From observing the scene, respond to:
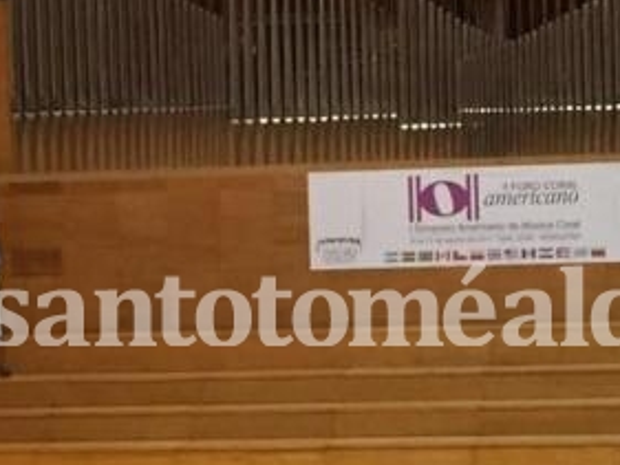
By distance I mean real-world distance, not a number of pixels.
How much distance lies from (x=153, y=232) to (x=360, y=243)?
4.73 ft

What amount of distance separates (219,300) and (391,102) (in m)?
1.79

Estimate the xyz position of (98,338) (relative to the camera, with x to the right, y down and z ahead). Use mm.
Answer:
(-1455, 729, 14119)

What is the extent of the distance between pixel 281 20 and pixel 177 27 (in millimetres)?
728

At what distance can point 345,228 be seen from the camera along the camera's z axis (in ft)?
45.4

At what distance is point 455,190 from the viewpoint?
44.9ft

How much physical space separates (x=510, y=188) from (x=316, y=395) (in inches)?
74.3

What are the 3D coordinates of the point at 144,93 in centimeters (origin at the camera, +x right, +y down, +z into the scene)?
(-115, -97, 1434)

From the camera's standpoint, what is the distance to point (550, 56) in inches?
546

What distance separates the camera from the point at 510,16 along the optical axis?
46.3 ft

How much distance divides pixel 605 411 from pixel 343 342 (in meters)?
1.91

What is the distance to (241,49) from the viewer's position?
559 inches

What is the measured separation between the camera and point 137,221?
1412 cm

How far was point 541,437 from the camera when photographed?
42.1ft

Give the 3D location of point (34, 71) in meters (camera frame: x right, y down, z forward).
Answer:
(-1.92, -1.12, 14.38)

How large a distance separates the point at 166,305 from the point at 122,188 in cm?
87

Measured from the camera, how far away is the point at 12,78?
14.4 metres

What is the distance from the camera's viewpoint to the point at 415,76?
1400 centimetres
